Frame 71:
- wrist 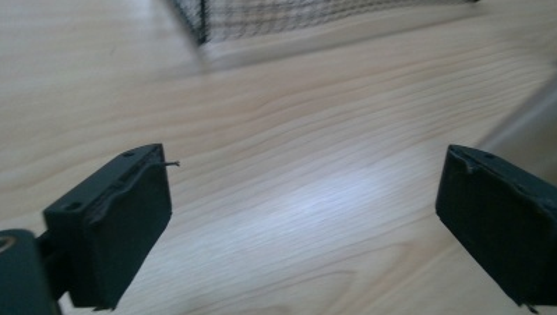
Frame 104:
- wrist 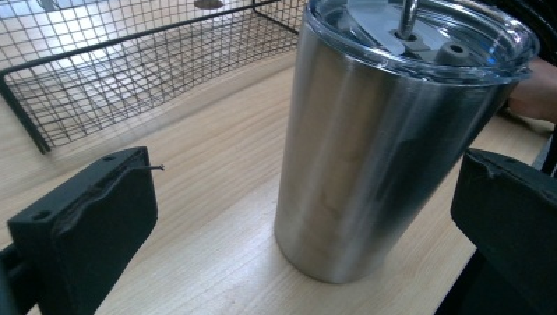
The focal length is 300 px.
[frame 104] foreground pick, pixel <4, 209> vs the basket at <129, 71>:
pixel <4, 209>
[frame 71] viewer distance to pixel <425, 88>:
0.266 meters
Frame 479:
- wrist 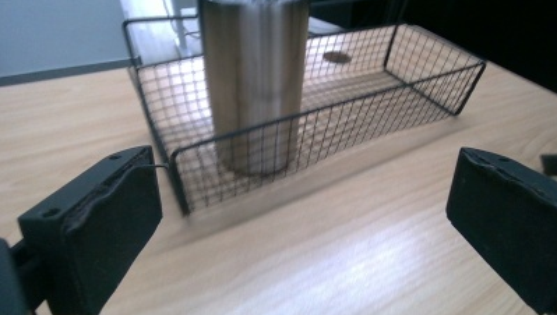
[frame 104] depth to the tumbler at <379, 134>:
0.118 meters
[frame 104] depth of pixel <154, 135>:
0.298 meters
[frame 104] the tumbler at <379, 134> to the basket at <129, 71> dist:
0.345 meters
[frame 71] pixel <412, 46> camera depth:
0.301 meters
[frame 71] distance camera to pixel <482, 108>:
0.263 meters
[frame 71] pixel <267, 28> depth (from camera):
0.279 meters
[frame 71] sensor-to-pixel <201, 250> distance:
0.161 meters
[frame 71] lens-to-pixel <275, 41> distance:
0.270 meters
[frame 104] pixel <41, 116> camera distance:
0.299 meters
